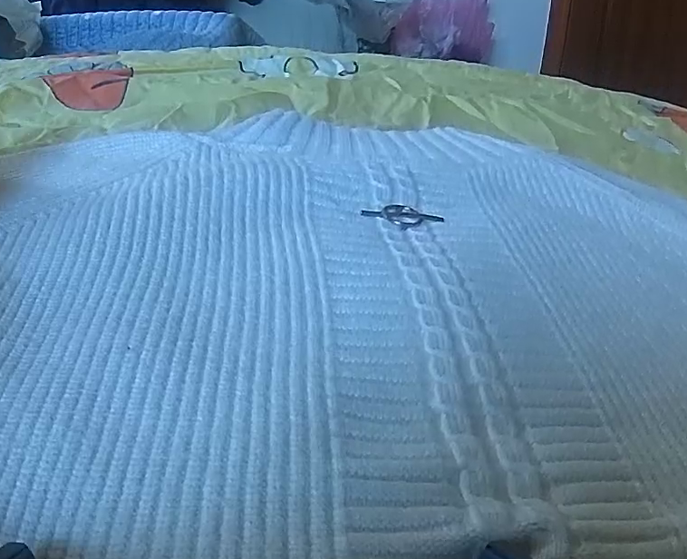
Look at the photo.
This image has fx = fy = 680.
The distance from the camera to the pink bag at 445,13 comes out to 74.5 inches.
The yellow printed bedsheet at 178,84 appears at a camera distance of 18.3 inches.
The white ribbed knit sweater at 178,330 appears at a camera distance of 8.2 inches.
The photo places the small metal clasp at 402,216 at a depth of 12.1 inches.
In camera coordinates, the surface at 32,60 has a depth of 23.5 inches.
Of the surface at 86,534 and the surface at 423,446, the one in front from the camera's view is the surface at 86,534.
